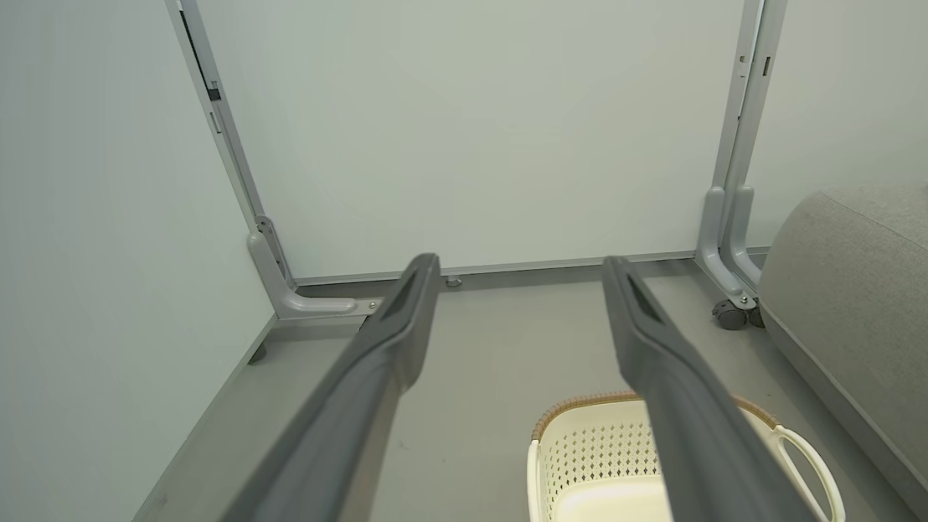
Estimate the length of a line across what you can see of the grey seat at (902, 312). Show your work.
Real size ≈ 39.6 cm
Edge pixels: (902, 187), (902, 496)
Size in pixels = 496 - 187 = 309 px
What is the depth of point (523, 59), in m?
0.734
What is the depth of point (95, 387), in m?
0.430
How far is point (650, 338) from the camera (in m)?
0.080
